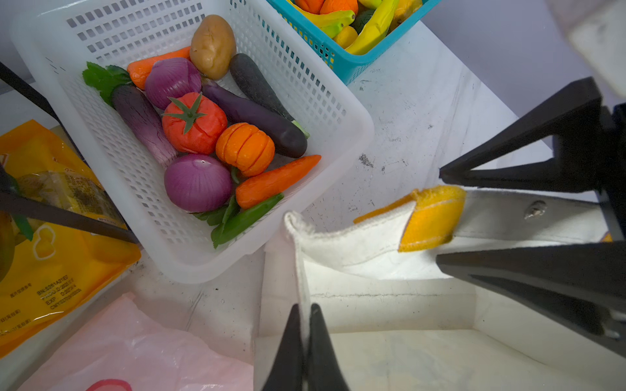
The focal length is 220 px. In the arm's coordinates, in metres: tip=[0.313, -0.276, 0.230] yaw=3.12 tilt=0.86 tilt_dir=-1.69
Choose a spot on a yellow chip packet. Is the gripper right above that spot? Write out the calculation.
Yellow chip packet: pixel (62, 266)
Going straight down, the gripper lands at: (285, 300)
Gap right in the picture ≈ -0.214 m
Gap up in the picture ≈ 0.030 m
Picture right, in the arm's axes = (cos(yaw), sin(yaw)) = (cos(3.12), sin(3.12)) = (-1.000, 0.022)
Picture up, in the arm's axes = (-sin(yaw), cos(yaw)) = (-0.022, -1.000)
Move = gap right · picture right + gap up · picture up = -0.214 · (-1.000, 0.022) + 0.030 · (-0.022, -1.000) = (0.213, -0.035) m
Target = tip + move = (0.313, -0.276) + (0.213, -0.035) = (0.526, -0.311) m
Length of the move = √(0.213² + (-0.035)²) = 0.216 m
Lined up (within 0.02 m)? 0.216 ≥ 0.02, so no
